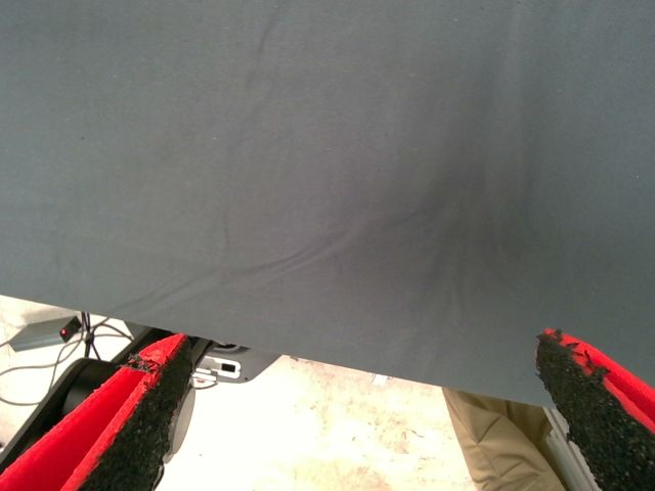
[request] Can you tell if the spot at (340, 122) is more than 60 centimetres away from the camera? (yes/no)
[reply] No.
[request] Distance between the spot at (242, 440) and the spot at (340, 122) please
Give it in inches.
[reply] It's about 70.5 inches.
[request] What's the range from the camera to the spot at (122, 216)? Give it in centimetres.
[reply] I'd say 27.1 centimetres.
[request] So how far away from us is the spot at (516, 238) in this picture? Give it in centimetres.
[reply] Around 26.5 centimetres.
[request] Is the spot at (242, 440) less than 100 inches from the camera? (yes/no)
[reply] Yes.
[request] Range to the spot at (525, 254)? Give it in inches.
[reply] I'd say 10.6 inches.
